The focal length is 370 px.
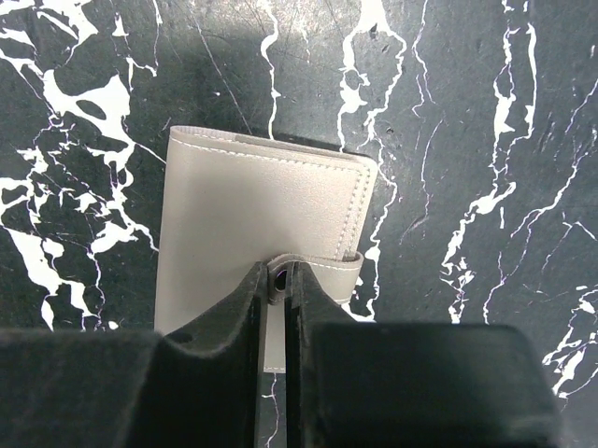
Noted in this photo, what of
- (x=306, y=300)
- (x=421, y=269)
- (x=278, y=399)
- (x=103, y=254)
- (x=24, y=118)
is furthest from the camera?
(x=278, y=399)

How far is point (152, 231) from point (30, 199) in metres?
0.045

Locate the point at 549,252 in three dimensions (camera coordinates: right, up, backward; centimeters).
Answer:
(12.7, -1.3, -18.4)

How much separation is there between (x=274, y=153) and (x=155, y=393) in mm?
108

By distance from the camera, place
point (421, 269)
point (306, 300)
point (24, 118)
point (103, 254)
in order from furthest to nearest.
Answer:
point (421, 269)
point (103, 254)
point (24, 118)
point (306, 300)

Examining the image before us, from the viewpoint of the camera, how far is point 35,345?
0.032m

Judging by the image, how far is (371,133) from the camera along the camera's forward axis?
0.146 m

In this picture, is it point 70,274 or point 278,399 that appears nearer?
point 70,274

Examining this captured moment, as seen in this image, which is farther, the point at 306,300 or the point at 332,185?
the point at 332,185

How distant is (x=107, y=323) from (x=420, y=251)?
14.7 cm

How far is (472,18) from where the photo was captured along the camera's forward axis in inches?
5.24

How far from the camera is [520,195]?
0.168 m

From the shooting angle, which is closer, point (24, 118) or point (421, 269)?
point (24, 118)

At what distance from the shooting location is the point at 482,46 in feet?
0.452

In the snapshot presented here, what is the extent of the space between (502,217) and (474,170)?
0.031 metres

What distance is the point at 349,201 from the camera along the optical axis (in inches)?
5.71

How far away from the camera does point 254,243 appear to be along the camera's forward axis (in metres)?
0.147

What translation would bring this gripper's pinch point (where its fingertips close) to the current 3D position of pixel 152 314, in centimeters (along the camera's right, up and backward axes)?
(-5.8, -2.2, -1.6)

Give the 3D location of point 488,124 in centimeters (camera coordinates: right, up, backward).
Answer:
(7.8, 4.3, -15.1)

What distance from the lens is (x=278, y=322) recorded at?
155mm

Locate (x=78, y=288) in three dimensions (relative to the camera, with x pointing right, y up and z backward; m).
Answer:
(-0.094, -0.026, -0.155)

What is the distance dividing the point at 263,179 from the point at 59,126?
74mm

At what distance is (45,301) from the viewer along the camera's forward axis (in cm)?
15.5

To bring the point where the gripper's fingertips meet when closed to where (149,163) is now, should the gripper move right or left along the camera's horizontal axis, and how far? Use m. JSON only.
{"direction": "left", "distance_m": 0.048}

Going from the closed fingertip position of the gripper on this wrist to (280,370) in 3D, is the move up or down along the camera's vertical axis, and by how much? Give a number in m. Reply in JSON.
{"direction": "down", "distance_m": 0.049}

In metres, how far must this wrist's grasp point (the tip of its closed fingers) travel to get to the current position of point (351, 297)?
0.047

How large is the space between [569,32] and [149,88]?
0.159m
